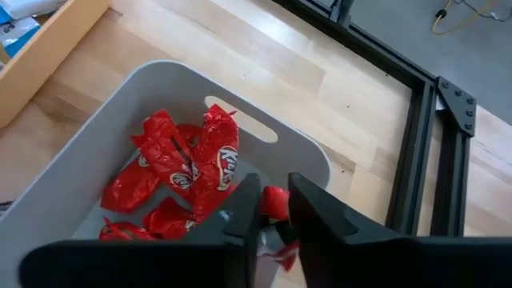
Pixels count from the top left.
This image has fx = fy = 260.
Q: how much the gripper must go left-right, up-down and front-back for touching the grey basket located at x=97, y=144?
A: left by 10.3 cm, up by 0.1 cm, forward by 4.6 cm
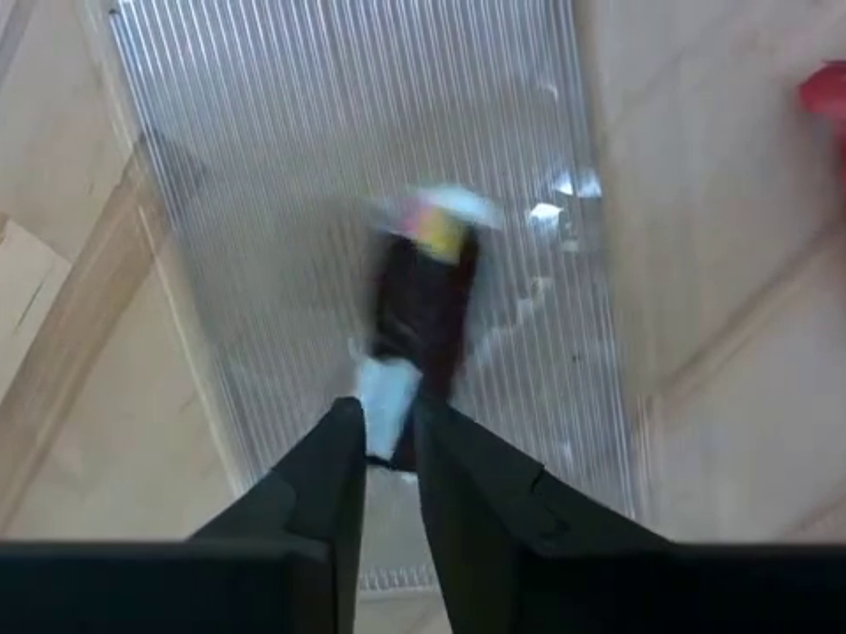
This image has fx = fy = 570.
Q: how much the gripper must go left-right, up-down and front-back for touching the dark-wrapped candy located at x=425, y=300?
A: right by 1.4 cm, up by 0.7 cm, forward by 5.3 cm
